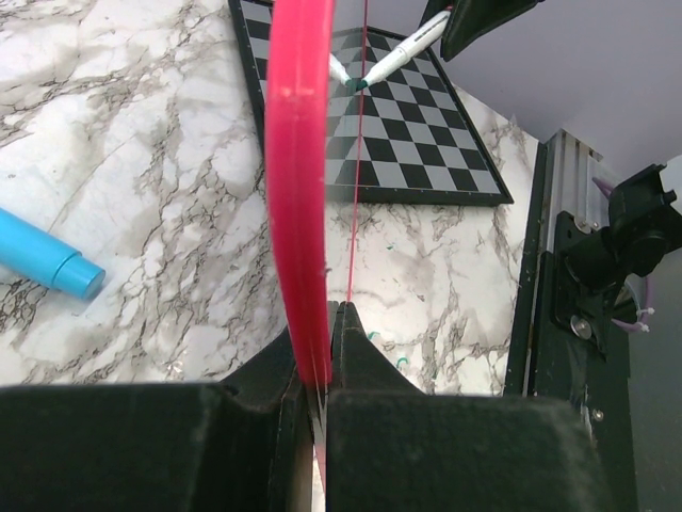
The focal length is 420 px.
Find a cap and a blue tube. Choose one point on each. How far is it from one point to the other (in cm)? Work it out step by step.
Cap: pixel (79, 277), depth ≈ 27.7 cm
Blue tube: pixel (29, 251), depth ≈ 27.0 cm
Offset in the image plane ≈ 3.4 cm
Depth offset = 27.7 - 27.0 = 0.7 cm
Straight-line distance = √(offset in the image plane² + depth offset²) = √(3.4² + 0.7²) = 3.5 cm
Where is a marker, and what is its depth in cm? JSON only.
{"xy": [432, 29], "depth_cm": 22.4}
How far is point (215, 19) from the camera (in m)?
0.510
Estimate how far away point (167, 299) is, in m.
0.318
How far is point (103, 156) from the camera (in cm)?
35.7
